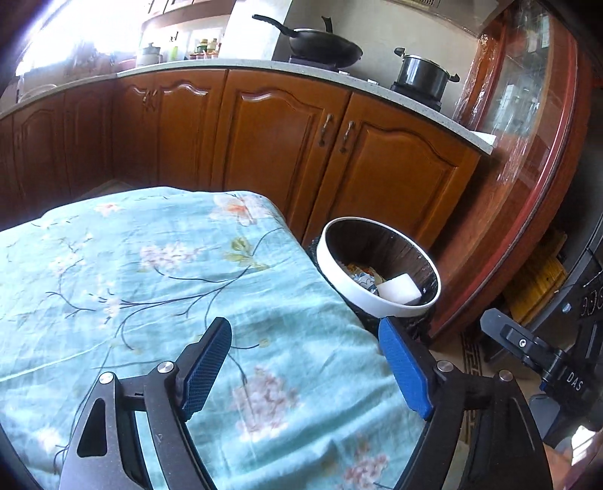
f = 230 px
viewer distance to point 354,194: 30.0 inches.
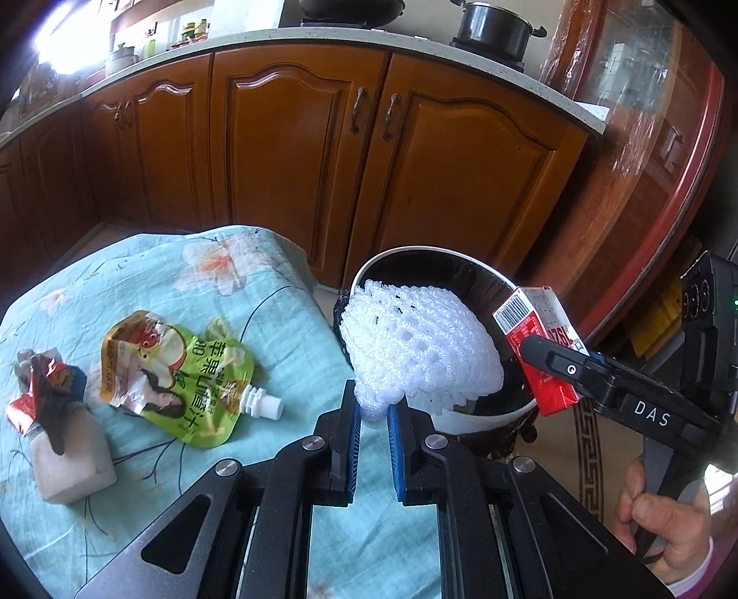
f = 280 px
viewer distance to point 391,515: 5.8 inches.
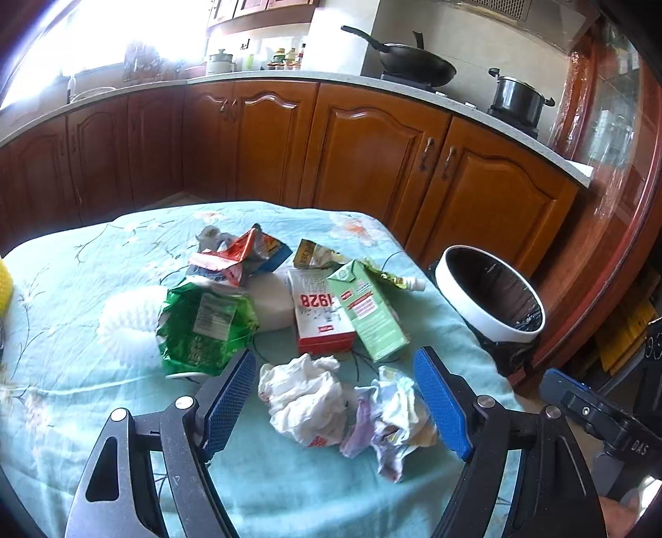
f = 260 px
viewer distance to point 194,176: 50.2 inches.
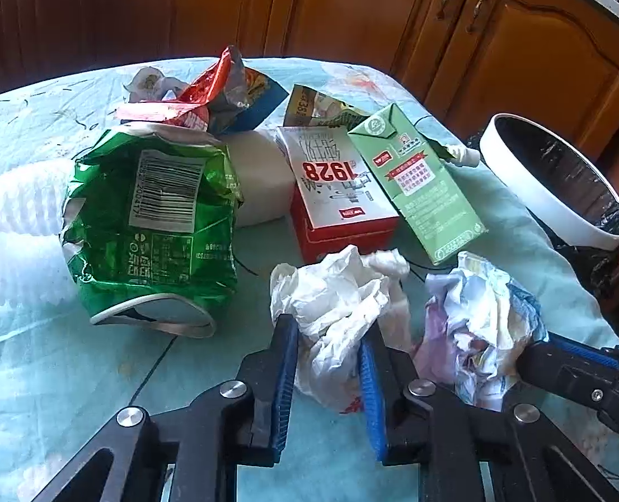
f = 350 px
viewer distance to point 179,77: 12.2 inches.
